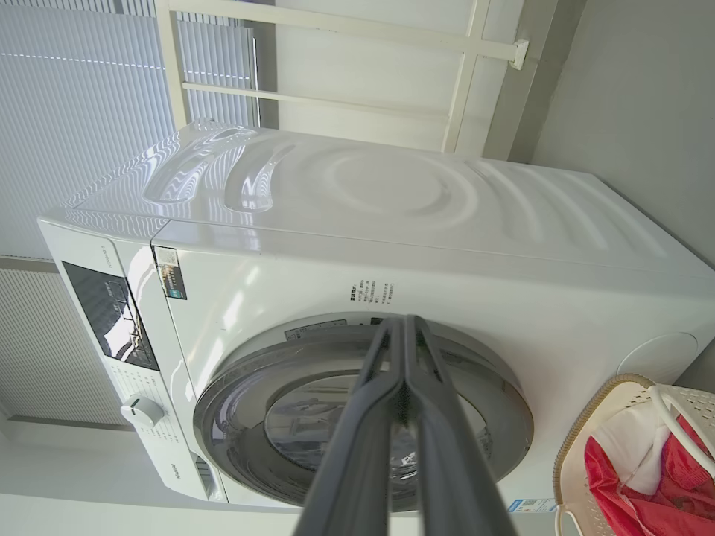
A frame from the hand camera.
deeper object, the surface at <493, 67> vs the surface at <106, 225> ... surface at <493, 67>
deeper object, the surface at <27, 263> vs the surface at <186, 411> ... surface at <27, 263>
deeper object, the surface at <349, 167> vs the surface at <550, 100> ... surface at <550, 100>
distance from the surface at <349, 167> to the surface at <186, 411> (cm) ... 48.6
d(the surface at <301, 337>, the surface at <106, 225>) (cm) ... 25.2
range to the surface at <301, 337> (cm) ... 44.4
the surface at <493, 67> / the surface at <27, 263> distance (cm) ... 193.2
